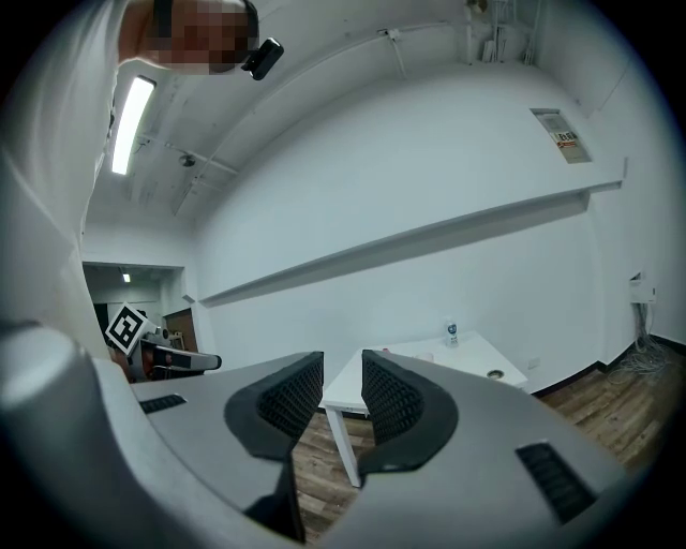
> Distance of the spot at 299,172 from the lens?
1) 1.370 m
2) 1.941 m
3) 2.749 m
1
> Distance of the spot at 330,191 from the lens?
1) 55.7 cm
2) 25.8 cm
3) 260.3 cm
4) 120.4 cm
4
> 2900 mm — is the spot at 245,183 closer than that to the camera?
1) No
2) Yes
2
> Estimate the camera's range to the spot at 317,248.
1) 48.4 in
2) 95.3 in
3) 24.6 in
1
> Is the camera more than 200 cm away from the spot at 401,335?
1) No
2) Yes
1
